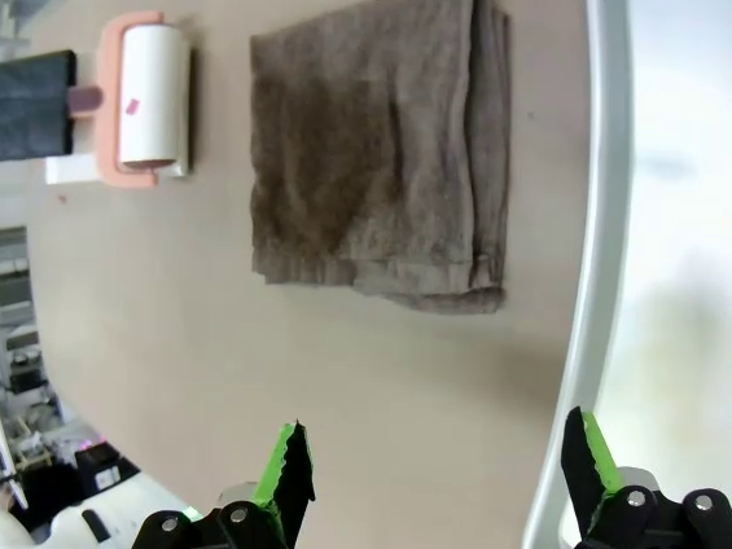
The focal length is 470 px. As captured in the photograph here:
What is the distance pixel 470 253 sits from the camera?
214mm

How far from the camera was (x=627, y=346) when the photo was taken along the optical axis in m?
0.194

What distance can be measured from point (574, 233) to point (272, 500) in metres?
0.173

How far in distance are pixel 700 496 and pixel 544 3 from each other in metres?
0.210

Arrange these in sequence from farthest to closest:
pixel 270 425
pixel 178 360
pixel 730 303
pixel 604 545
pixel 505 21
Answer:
pixel 178 360, pixel 270 425, pixel 505 21, pixel 730 303, pixel 604 545

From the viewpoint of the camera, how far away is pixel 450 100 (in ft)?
0.676

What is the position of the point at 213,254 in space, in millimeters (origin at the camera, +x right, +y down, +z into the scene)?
(-114, -16, 342)

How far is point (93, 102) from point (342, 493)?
33.4cm

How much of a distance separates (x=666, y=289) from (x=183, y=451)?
430mm

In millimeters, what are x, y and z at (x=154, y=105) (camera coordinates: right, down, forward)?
(-148, -121, 298)

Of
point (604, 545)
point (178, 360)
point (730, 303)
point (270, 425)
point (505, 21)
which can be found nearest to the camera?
point (604, 545)

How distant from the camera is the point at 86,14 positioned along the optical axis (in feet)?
1.389

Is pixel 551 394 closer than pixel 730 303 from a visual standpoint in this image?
No

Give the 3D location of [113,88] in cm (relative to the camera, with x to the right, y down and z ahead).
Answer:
(-18.0, -13.6, 29.0)

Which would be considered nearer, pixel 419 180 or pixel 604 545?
pixel 604 545

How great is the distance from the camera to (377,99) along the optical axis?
0.765ft

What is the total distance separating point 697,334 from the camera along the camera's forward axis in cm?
17.4

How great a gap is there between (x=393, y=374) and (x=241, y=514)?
0.188 m

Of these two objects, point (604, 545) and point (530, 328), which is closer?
point (604, 545)

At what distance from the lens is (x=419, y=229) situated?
22.7 centimetres

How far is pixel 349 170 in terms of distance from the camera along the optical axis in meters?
0.251

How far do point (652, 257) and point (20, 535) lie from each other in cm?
77.0

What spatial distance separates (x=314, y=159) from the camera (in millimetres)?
263
